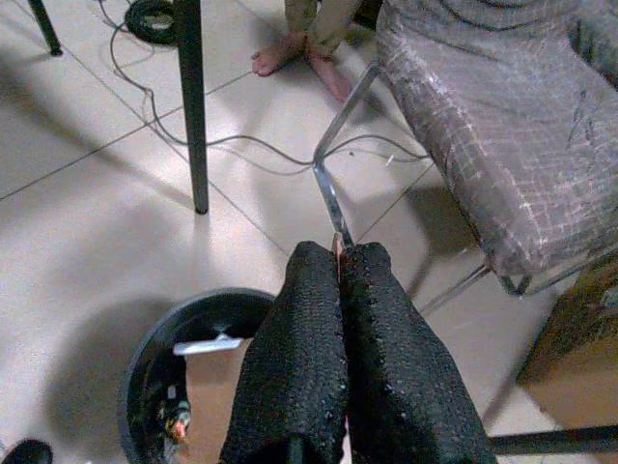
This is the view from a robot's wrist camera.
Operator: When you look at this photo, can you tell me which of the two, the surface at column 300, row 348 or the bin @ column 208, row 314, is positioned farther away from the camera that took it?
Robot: The bin @ column 208, row 314, by depth.
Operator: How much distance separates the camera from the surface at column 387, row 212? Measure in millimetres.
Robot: It's about 972 millimeters away.
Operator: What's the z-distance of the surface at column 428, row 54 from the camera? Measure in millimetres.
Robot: I'd estimate 603 millimeters.
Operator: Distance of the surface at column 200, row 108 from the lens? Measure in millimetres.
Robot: Close to 591 millimeters.
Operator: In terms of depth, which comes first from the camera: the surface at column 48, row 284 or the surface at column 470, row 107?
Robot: The nearer one is the surface at column 470, row 107.
